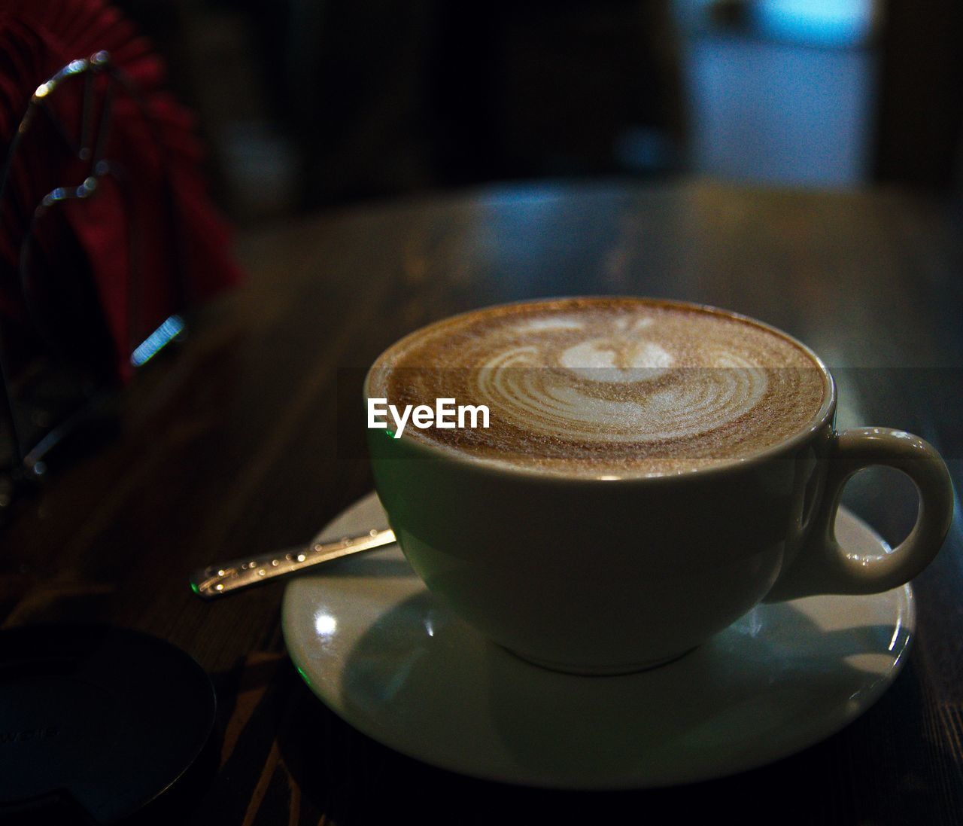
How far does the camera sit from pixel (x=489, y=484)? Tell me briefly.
Roughly 30.4 centimetres.
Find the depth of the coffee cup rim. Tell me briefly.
Estimated at 29.6 centimetres.
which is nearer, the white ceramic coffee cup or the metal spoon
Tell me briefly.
Should be the white ceramic coffee cup.
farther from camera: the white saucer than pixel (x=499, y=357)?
No.
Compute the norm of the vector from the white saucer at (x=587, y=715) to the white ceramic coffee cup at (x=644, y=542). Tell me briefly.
Around 4.3 centimetres.
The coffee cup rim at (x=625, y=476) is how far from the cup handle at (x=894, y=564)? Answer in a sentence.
They're about 8.0 centimetres apart.
